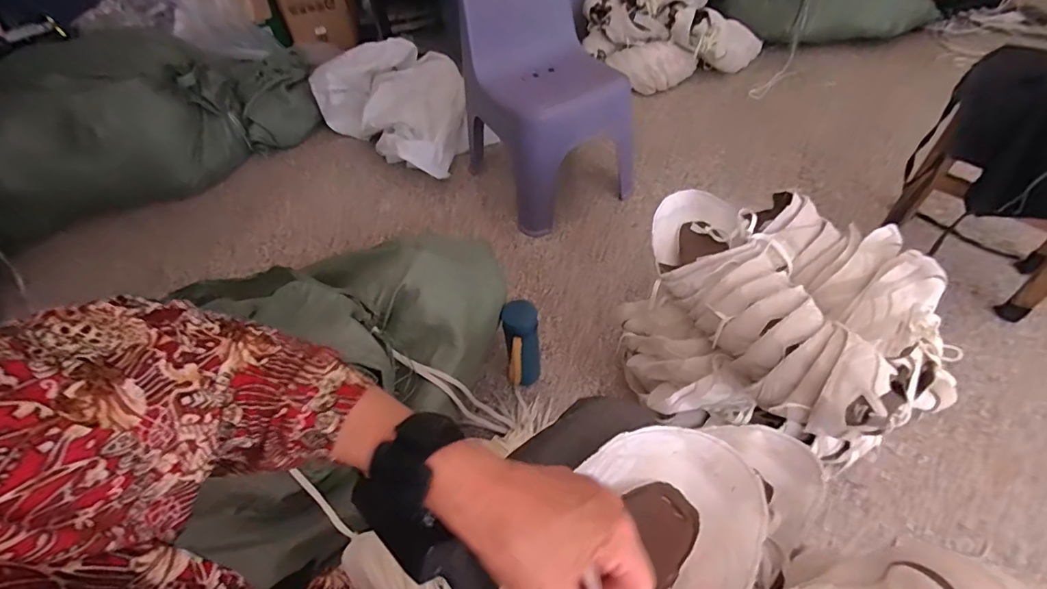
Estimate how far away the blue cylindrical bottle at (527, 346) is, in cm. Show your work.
Opposite edges: (518, 299), (523, 386)
Actual size: about 16.2 cm
Size in pixels = sqrt((523 - 518)^2 + (386 - 299)^2) = 87 px
Focal length: about 480 px
Distance = focal length * actual size / size in pixels = 480 * 16.2 / 87 = 89.4 cm
